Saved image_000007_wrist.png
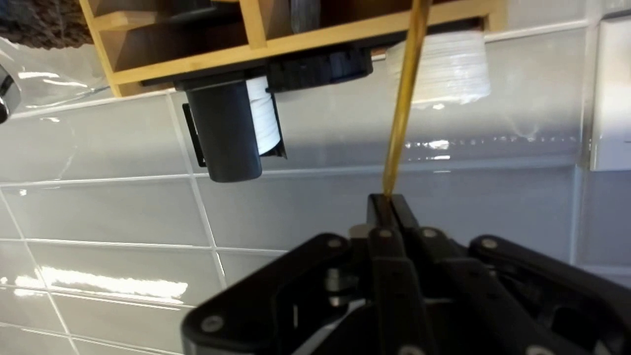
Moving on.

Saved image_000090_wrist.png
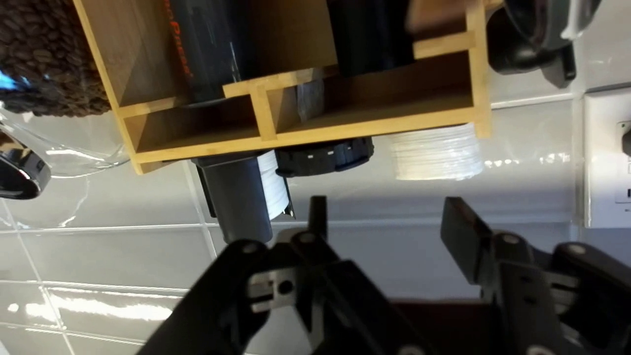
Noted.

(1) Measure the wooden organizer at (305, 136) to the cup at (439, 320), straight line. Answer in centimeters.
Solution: 14.8
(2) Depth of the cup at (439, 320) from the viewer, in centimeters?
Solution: 8.8
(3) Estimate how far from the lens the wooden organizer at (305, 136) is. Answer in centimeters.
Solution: 21.8
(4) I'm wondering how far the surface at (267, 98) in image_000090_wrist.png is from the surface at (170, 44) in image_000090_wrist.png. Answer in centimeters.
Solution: 14.5
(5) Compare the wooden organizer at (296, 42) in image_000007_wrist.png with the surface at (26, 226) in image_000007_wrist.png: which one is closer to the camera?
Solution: wooden organizer at (296, 42) in image_000007_wrist.png
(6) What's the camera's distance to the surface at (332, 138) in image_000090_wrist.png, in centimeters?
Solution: 21.4
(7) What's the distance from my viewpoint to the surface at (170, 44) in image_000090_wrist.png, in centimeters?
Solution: 30.7
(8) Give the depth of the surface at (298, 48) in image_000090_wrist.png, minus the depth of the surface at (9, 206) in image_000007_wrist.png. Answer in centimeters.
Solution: -28.7
